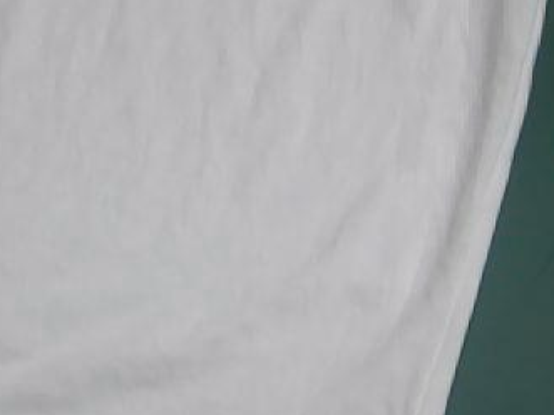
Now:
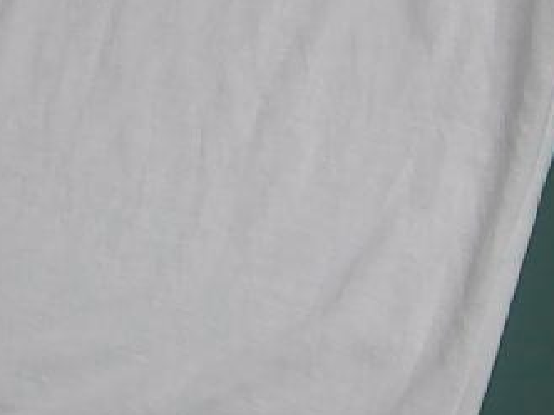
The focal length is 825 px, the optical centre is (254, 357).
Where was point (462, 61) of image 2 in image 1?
[444, 36]
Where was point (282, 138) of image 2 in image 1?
[278, 105]
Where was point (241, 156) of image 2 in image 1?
[241, 122]
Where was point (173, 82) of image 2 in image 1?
[176, 58]
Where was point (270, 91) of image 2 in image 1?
[267, 64]
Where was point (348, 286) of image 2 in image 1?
[343, 236]
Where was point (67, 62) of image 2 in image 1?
[75, 41]
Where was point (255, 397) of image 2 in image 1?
[256, 337]
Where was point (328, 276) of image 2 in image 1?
[324, 228]
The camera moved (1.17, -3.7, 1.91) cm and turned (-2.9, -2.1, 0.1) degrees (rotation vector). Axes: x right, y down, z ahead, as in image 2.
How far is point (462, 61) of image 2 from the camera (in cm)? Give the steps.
In image 1: (444, 36)
Lens distortion: small
Corrected for the turn = (444, 36) rotated by (2.9, 2.1, -0.1) degrees = (480, -17)
Disparity in y = -17 - 61 = -78 px
Pixels from centre = -17 - 357 = -374 px
Depth = (focal length * move down - pixels from centre * move ahead) / disparity = (825 * (-3.7) - (-374) * 1.91) / (-78) = (-3052.5 - (-714.34)) / (-78) = -2338.16 / (-78) = 30.0 cm
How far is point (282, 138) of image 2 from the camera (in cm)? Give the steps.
In image 1: (278, 105)
Lens distortion: small
Corrected for the turn = (278, 105) rotated by (2.9, 2.1, -0.1) degrees = (308, 58)
Disparity in y = 58 - 138 = -80 px
Pixels from centre = 58 - 357 = -299 px
Depth = (focal length * move down - pixels from centre * move ahead) / disparity = (825 * (-3.7) - (-299) * 1.91) / (-80) = (-3052.5 - (-571.09)) / (-80) = -2481.41 / (-80) = 31.0 cm
